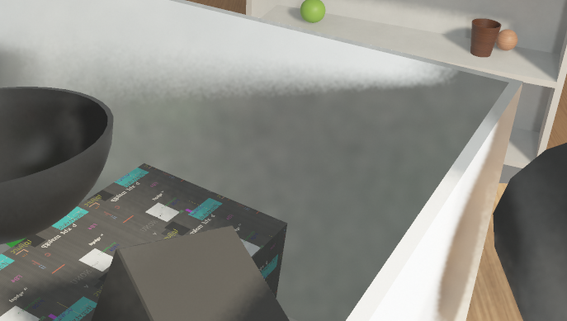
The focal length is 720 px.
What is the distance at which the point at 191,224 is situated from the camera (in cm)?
39.3

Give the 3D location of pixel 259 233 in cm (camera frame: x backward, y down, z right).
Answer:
(-39.4, 3.9, -1.3)

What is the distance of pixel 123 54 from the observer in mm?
493

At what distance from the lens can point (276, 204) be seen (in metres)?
0.485

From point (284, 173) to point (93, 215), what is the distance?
13.2 centimetres

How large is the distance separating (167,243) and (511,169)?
1996 millimetres

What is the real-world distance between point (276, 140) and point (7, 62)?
0.772ft

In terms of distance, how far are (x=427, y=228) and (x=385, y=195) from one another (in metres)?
0.183

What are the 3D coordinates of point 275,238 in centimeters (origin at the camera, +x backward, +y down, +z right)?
(-39.6, 4.2, -0.4)

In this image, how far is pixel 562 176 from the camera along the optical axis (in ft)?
0.955

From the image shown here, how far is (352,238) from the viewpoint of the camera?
18.37 inches

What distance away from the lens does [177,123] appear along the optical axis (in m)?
0.497

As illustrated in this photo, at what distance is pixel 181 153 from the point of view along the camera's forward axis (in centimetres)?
50.7

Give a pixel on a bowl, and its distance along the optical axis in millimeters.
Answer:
(15,149), 432 millimeters

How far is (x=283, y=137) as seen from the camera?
458 millimetres
